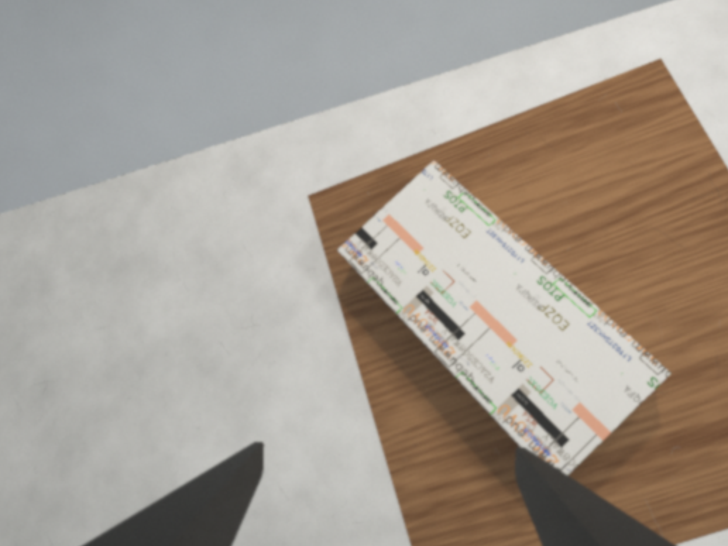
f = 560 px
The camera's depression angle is 70°.
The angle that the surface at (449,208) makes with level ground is 0°.
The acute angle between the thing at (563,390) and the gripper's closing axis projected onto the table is 47°.
